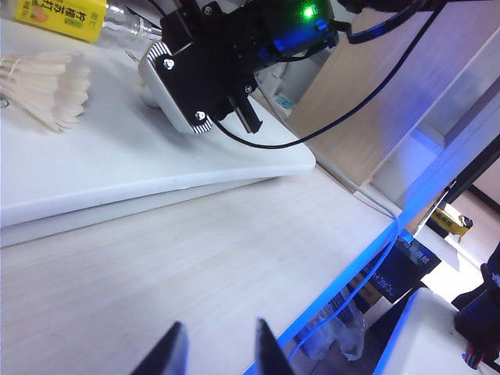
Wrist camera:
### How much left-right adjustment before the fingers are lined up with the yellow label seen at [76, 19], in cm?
19.3 cm to the left

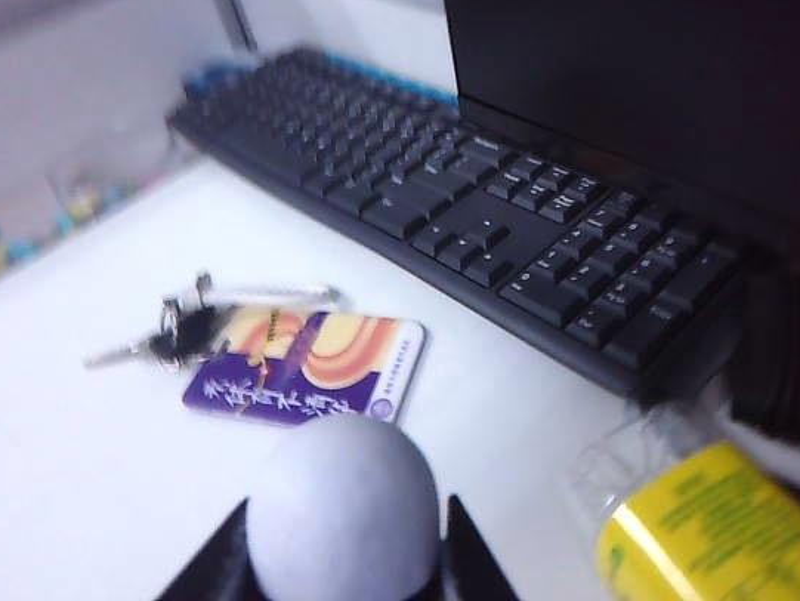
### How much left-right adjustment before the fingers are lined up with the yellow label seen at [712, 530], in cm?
8.9 cm to the right

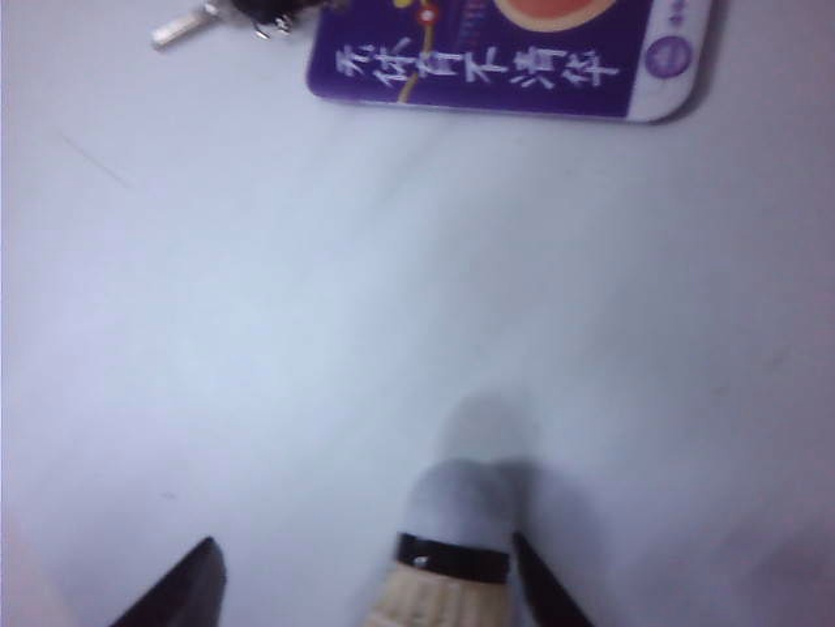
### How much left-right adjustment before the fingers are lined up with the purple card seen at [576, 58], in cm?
4.5 cm to the right

